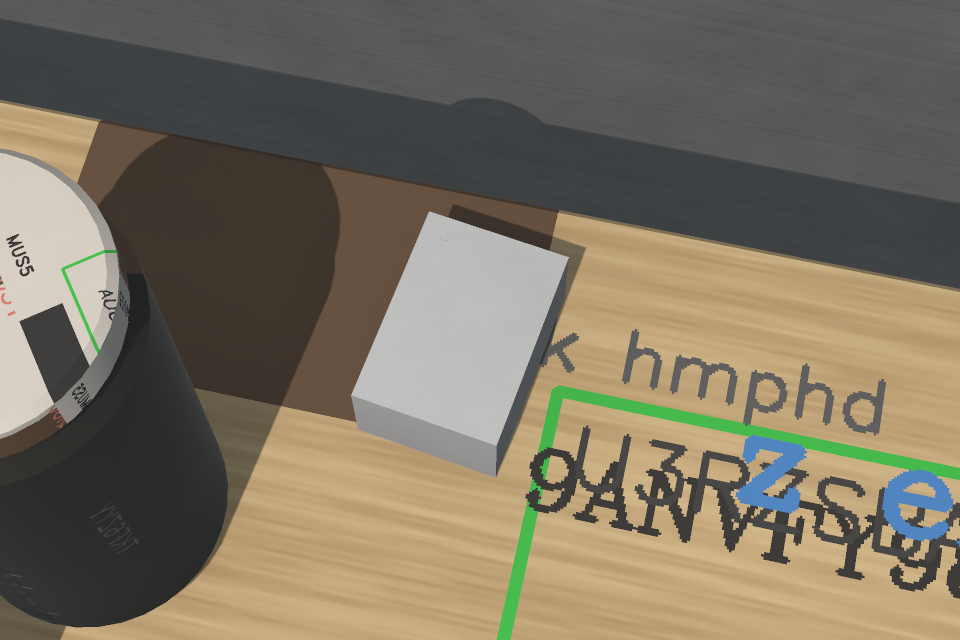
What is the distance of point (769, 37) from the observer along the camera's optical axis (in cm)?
83.7

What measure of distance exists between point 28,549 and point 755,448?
19.7 centimetres

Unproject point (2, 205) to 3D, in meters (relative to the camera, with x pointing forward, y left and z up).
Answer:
(0.339, 0.094, 0.023)

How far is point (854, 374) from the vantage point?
0.477 meters

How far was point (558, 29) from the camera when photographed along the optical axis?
872 mm

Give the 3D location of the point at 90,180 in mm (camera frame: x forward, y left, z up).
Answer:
(501, 114, 41)

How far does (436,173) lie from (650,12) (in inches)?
9.46

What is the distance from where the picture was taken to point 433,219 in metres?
0.467

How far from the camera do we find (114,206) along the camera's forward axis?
49.8 cm

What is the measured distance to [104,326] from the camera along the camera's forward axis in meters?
0.330

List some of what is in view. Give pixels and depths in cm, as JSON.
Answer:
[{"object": "block", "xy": [460, 343], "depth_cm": 45.2}]

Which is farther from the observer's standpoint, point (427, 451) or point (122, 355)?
point (427, 451)

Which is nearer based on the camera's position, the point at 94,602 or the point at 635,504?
the point at 94,602

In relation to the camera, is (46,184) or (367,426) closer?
(46,184)

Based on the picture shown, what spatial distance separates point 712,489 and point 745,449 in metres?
0.015

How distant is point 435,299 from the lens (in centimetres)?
45.7

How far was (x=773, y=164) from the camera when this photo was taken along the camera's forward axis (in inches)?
37.27

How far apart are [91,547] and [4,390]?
0.240ft
